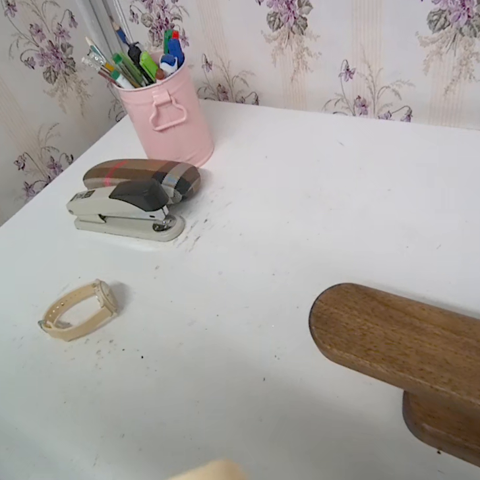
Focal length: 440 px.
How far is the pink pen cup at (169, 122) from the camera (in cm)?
53.7
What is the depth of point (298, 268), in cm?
43.7
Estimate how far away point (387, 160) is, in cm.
51.0
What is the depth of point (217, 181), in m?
0.560
